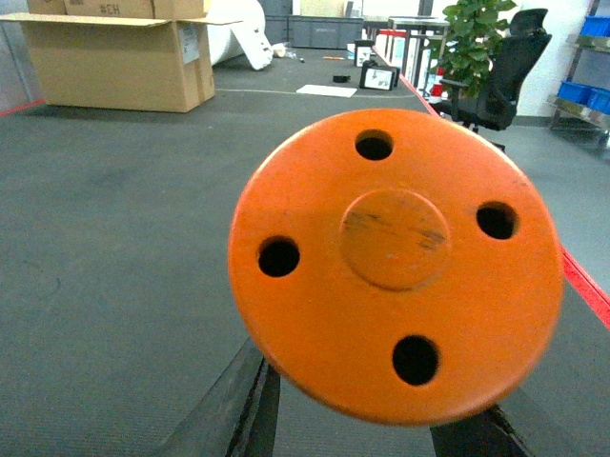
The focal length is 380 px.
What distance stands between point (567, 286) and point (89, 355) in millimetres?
564

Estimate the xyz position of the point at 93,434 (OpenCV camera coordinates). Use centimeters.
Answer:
(-17.9, 16.2, 31.3)

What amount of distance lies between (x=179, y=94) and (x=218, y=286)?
84.9 centimetres

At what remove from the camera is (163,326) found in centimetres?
41.1

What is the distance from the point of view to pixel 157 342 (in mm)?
393

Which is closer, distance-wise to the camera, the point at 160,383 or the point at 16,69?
the point at 160,383

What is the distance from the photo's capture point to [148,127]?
3.338ft

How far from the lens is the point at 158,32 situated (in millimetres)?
1030

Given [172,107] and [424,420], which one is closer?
[424,420]

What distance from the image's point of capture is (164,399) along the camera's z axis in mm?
339

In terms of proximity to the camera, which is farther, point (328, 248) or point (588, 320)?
point (588, 320)

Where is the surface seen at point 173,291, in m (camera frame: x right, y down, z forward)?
(-0.166, 0.065, 0.459)

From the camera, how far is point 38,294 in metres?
0.447

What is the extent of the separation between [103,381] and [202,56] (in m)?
1.125

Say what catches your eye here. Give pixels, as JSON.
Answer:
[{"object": "black office chair", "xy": [499, 82]}]

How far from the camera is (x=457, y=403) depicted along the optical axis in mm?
66

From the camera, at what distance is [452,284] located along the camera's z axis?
0.072 meters

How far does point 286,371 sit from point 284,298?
1.3 centimetres
